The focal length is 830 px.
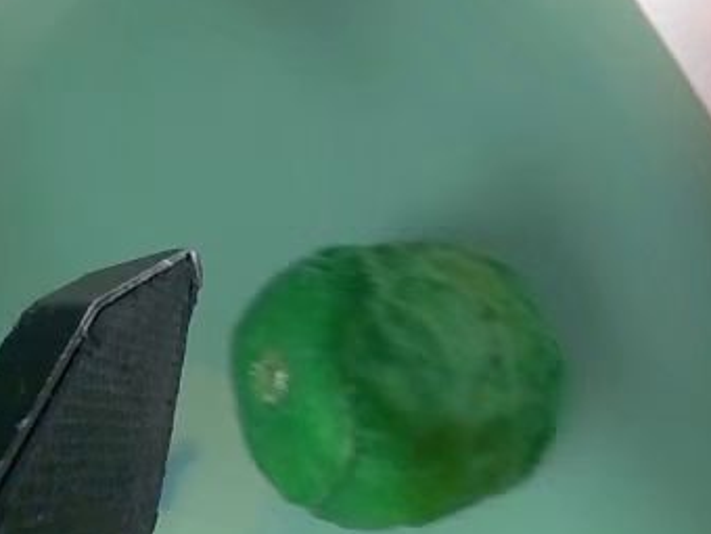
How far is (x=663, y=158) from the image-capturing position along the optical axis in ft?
0.695

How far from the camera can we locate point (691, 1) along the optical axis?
0.226 meters

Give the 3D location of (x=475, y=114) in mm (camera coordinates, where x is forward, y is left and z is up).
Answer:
(223, -33, 42)

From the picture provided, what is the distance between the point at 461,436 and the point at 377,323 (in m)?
0.023

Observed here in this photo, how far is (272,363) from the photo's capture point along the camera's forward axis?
0.457 feet

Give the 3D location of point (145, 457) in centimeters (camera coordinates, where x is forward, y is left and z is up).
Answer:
(8.5, 2.1, -1.9)

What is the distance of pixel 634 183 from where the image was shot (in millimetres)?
211

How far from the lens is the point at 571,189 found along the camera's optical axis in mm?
212

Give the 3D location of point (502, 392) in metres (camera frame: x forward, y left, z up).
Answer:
(0.143, -0.025, -0.021)

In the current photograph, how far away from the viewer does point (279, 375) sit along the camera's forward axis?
0.138m

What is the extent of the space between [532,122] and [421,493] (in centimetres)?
11.9

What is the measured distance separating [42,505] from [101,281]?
0.087 ft

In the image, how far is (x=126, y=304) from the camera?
8.4 cm

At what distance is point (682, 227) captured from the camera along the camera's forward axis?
20.5 centimetres

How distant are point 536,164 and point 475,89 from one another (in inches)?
1.11

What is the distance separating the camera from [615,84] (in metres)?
0.221

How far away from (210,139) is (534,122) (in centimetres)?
8.9

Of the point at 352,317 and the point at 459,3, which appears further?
the point at 459,3

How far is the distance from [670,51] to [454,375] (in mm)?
136
